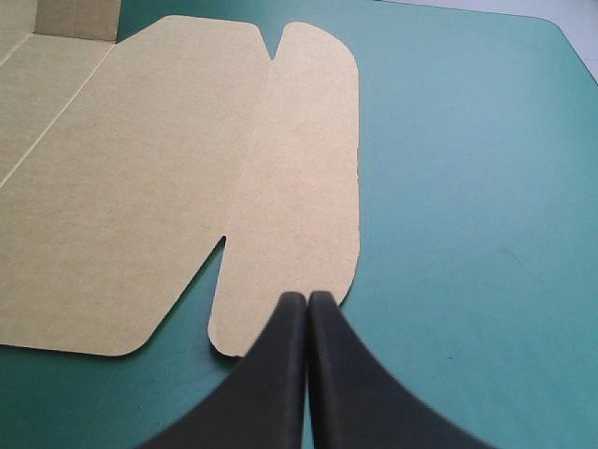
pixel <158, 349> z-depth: 10.9 inches
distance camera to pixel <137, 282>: 12.0 inches
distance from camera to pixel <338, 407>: 2.8 inches
